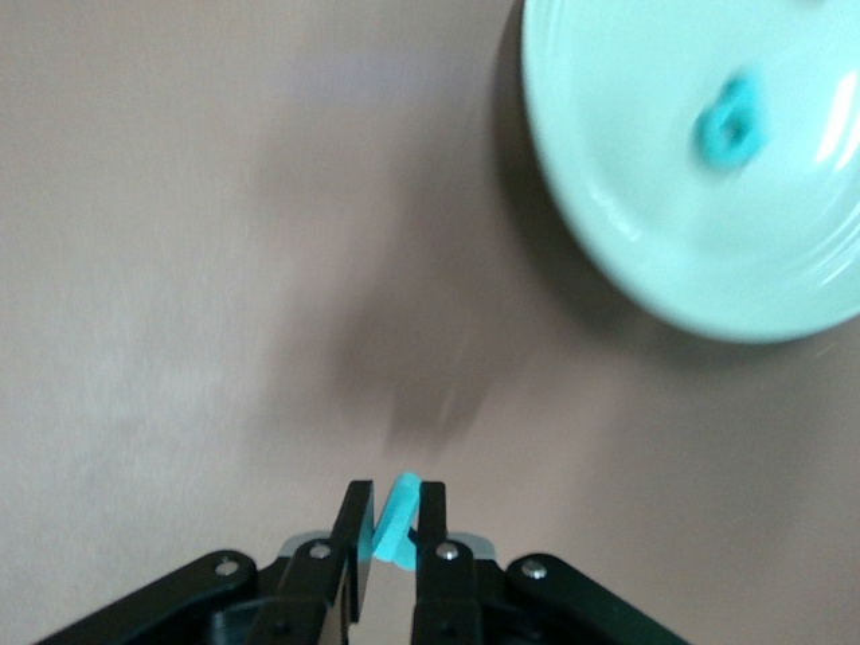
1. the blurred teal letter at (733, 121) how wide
23 mm
